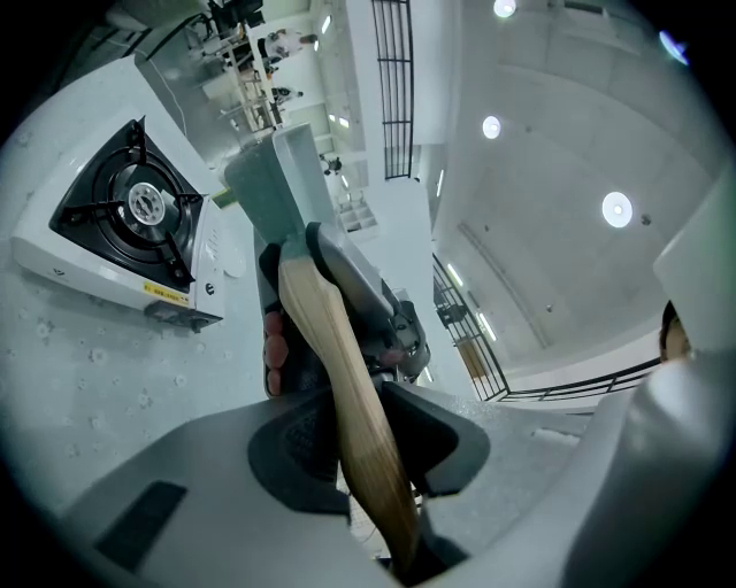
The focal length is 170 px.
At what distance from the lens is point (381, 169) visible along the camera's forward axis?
12.546ft

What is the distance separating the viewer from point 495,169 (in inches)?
145.75

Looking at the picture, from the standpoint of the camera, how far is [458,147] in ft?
12.177

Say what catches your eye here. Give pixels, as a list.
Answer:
- pan (271, 194)
- stove (125, 218)
- handle (337, 380)

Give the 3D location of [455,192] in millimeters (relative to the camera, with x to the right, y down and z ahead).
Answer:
(2952, -3496, 4893)

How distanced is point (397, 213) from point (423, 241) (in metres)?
1.007

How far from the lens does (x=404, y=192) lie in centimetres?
416.7

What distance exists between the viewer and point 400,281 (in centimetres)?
283.0

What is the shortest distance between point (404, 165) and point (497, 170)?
9.061 ft

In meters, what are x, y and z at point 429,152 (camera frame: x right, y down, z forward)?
(1.721, -4.005, 3.812)

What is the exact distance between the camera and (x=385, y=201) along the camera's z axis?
3894mm

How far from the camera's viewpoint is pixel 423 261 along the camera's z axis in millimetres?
3045

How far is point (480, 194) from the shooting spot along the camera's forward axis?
4.565 m
